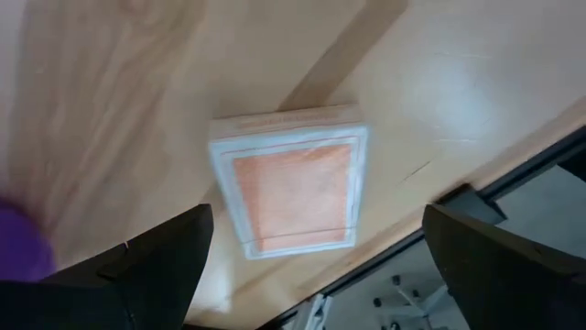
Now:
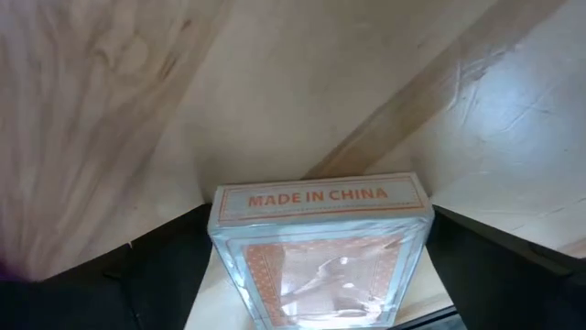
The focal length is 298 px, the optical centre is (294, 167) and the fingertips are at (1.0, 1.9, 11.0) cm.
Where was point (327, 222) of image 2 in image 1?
[294, 135]
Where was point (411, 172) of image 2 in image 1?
[353, 103]
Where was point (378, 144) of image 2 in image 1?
[329, 78]
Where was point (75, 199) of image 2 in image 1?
[97, 137]
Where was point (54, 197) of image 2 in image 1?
[79, 136]
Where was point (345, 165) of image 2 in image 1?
[306, 99]
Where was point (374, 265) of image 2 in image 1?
[334, 175]
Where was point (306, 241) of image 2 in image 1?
[279, 153]
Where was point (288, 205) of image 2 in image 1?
[266, 126]
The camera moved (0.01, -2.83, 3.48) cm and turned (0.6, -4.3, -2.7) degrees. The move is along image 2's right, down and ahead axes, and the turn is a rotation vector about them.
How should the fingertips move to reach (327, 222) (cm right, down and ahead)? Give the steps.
In image 1: (294, 135)
Lens distortion: small
Without the rotation = (294, 135) rotated by (-0.6, 4.3, 2.7) degrees = (318, 139)
Disparity in y = 139 - 222 = -83 px
Pixels from centre = 139 - 167 = -28 px
Depth = (focal length * move down - pixels from centre * move ahead) / disparity = (298 * (-2.83) - (-28) * 3.48) / (-83) = (-843.34 - (-97.44)) / (-83) = -745.9 / (-83) = 9.0 cm
Right of the camera = (x - centre x) * depth / focal length = (327 - 294) * 9.0 / 298 = 1.0 cm
Down from the camera = (y - centre y) * depth / focal length = (222 - 167) * 9.0 / 298 = 1.7 cm
Offset = (right, down, depth) - fingertips = (1.0, 1.7, 9.0) - (1.0, 1.9, 11.0) = (0.0, -0.2, -2.0) cm
If I closed now, would that point be between the fingertips? yes
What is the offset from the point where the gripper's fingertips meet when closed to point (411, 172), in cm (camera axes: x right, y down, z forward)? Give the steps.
In image 1: (353, 103)
Lens distortion: small
Without the rotation = (353, 103) rotated by (-0.6, 4.3, 2.7) degrees = (379, 109)
Disparity in y = 109 - 172 = -63 px
Pixels from centre = 109 - 167 = -58 px
Depth = (focal length * move down - pixels from centre * move ahead) / disparity = (298 * (-2.83) - (-58) * 3.48) / (-63) = (-843.34 - (-201.84)) / (-63) = -641.5 / (-63) = 10.2 cm
Right of the camera = (x - centre x) * depth / focal length = (411 - 294) * 10.2 / 298 = 4.0 cm
Down from the camera = (y - centre y) * depth / focal length = (172 - 167) * 10.2 / 298 = 0.2 cm
Offset = (right, down, depth) - fingertips = (4.0, 0.2, 10.2) - (1.0, 1.9, 11.0) = (3.0, -1.7, -0.8) cm
If I closed now, would that point be between the fingertips? no
